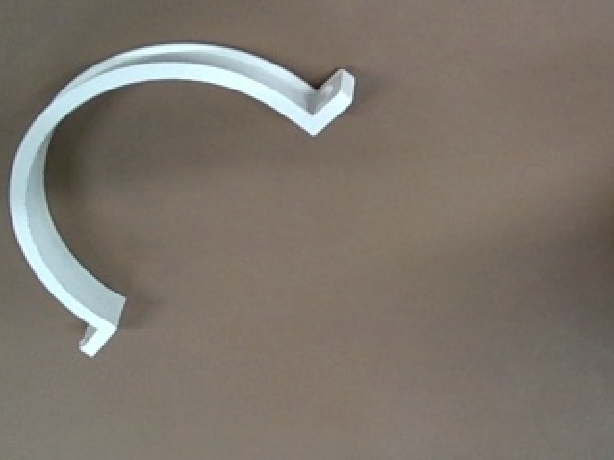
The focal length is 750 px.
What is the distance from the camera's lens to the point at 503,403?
46.0 centimetres

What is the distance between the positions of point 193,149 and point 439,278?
147mm

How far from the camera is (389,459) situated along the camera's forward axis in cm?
48.8

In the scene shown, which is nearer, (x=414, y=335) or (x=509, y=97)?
(x=509, y=97)

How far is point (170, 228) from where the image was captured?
39.1 centimetres

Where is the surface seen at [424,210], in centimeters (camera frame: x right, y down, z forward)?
(6.1, -1.0, 38.2)

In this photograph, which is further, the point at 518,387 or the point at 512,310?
the point at 518,387

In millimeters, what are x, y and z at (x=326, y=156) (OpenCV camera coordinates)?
(10, -36, 366)

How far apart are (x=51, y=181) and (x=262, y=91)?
119 millimetres

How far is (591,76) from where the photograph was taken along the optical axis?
33.9 centimetres

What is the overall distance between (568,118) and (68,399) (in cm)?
32.1

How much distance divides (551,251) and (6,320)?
0.293m

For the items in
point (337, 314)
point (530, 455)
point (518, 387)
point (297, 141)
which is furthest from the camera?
point (530, 455)

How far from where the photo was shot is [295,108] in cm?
32.6

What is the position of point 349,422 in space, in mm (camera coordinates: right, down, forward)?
(27, 119, 469)

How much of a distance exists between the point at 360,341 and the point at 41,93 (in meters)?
0.210

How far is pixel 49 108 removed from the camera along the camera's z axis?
338 millimetres

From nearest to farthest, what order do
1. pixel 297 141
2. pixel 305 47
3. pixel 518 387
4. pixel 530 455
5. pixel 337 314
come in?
pixel 305 47 → pixel 297 141 → pixel 337 314 → pixel 518 387 → pixel 530 455

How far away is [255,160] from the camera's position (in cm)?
36.9

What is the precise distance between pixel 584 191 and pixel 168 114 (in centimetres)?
21.1

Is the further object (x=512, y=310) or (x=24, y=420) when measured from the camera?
(x=24, y=420)

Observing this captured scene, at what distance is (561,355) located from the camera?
0.438 meters

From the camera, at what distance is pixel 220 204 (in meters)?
0.383
